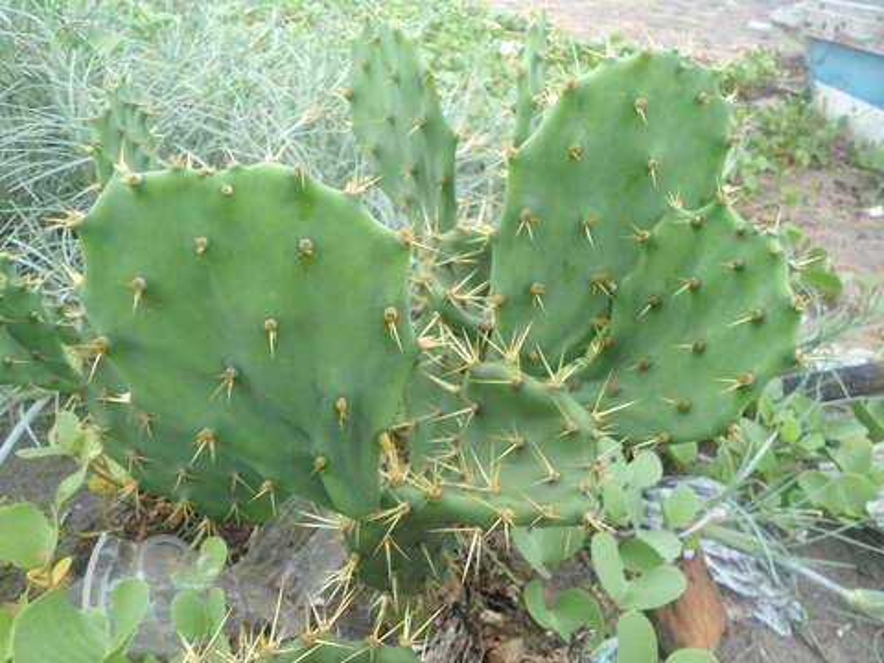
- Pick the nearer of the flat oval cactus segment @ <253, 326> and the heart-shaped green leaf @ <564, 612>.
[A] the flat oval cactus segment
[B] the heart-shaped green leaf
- [A]
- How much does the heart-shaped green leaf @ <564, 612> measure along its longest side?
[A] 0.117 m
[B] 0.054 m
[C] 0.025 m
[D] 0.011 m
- [B]
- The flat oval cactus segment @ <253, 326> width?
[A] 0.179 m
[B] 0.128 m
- [A]
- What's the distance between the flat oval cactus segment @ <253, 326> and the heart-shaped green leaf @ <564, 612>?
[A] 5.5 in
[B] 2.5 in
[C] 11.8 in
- [C]
